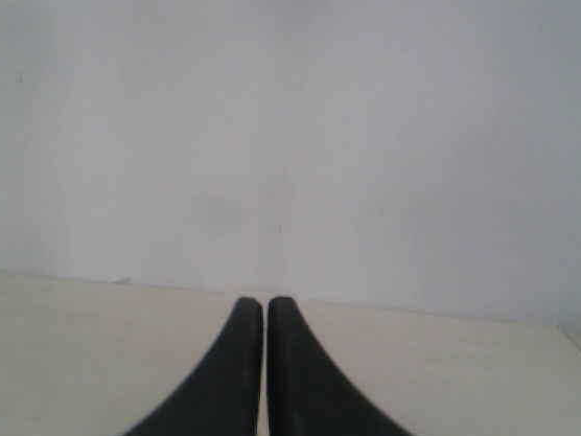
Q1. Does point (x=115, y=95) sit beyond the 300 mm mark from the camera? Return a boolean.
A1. true

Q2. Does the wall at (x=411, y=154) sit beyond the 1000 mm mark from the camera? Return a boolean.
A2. false

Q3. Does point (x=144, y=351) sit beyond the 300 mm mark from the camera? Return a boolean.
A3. true

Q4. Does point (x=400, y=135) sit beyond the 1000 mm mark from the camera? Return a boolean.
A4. false

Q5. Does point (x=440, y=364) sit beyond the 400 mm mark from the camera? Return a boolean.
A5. true

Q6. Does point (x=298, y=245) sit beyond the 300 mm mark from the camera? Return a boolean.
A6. true

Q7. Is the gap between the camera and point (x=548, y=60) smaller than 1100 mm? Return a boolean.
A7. true

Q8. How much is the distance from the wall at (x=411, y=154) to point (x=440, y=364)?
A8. 248 mm

